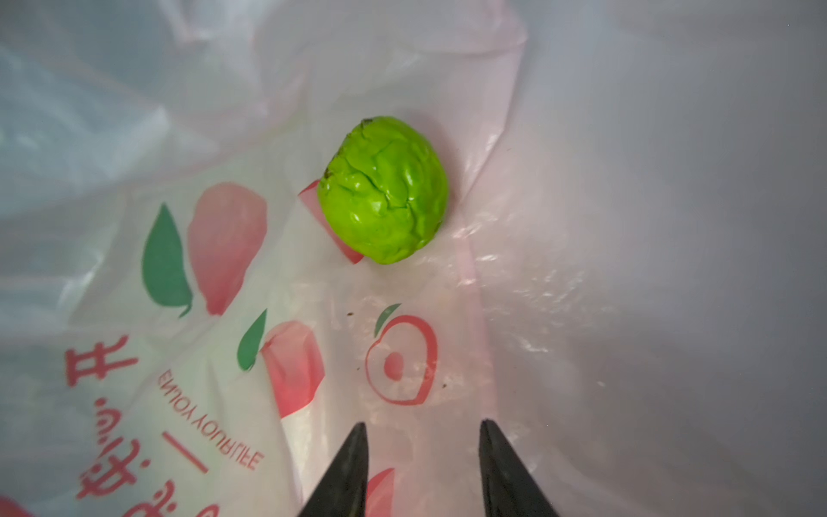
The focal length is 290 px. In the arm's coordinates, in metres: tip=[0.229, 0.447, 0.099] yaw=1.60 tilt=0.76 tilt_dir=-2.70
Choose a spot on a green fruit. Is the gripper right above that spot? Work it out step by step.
Green fruit: at (383, 185)
Spot straight below the gripper: (466, 391)
Error right in the picture ≈ -0.030 m
Error up in the picture ≈ 0.102 m
Picture right, in the arm's axes = (cos(yaw), sin(yaw)) = (cos(1.60), sin(1.60)) = (-0.029, 1.000)
Picture up, in the arm's axes = (-sin(yaw), cos(yaw)) = (-1.000, -0.029)
Move = error right · picture right + error up · picture up = -0.030 · (-0.029, 1.000) + 0.102 · (-1.000, -0.029) = (-0.101, -0.033) m
Goal = tip + move = (0.229, 0.447) + (-0.101, -0.033) = (0.128, 0.414) m
Distance to move = √((-0.101)² + (-0.033)²) = 0.106 m
Lined up (within 0.02 m)? 0.106 ≥ 0.02, so no
